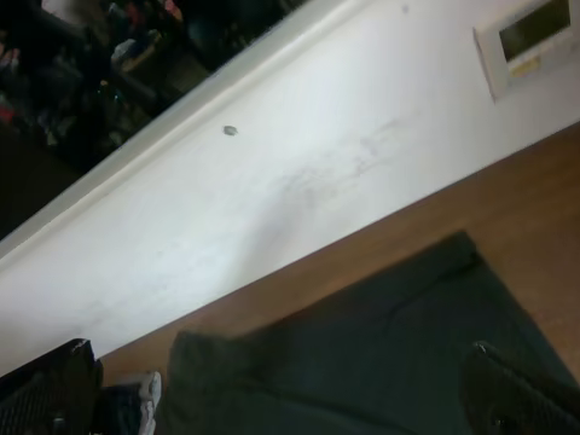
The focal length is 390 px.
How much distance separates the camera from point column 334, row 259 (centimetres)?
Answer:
Roughly 76.5 centimetres.
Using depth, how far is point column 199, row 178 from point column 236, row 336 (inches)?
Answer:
Roughly 13.8 inches.
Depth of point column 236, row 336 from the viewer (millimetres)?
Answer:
Roughly 797 millimetres.
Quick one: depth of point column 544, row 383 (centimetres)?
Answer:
Roughly 7.0 centimetres.
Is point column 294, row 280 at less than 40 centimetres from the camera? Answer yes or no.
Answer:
No.
